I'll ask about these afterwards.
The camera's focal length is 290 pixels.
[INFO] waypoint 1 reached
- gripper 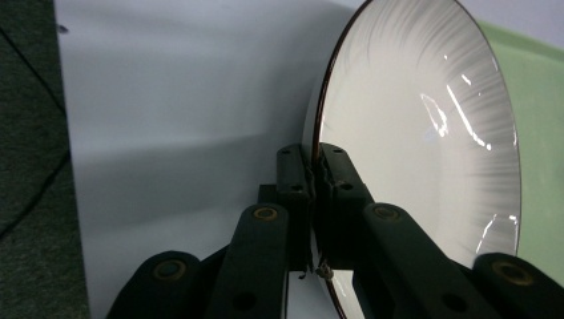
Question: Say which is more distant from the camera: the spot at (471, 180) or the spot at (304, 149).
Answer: The spot at (471, 180)

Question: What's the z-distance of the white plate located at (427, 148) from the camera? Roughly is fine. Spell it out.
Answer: Eighteen centimetres

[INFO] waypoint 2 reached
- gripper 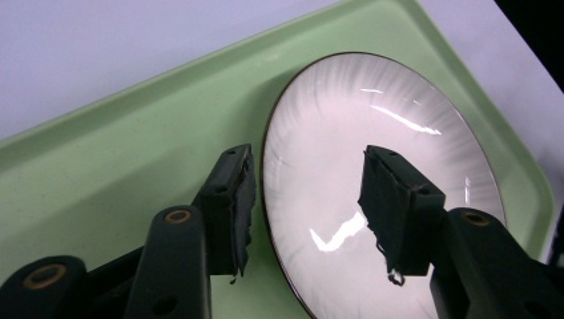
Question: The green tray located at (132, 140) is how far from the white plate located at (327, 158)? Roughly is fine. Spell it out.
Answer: Eleven centimetres

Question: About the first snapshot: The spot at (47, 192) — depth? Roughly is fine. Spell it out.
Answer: Fifty-five centimetres

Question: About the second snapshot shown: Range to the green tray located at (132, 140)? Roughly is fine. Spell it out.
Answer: Fourteen centimetres

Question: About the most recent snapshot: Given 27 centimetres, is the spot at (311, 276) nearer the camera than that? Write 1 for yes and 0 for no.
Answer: 1

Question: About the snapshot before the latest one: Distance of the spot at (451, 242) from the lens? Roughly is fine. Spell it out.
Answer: Eighteen centimetres

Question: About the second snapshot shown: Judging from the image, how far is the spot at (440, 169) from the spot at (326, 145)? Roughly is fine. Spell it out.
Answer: Ten centimetres

